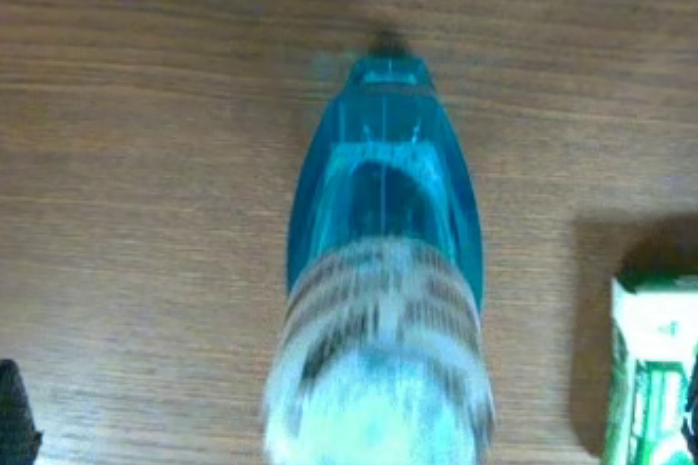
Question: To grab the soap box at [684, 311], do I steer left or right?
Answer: Right

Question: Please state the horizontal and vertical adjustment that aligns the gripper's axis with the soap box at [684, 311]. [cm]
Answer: Right: 11.2 centimeters, then down: 8.4 centimeters

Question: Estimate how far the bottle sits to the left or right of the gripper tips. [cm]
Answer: Right: 0.2 centimeters

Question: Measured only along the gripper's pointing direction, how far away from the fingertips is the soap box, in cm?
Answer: 12.1 centimeters

